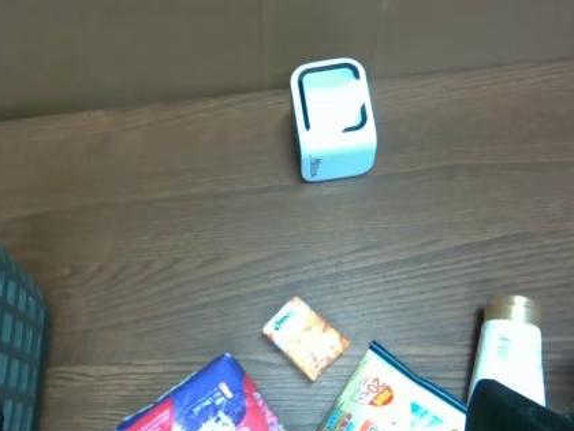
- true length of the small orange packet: 7.4 centimeters
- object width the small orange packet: 5.1 centimeters
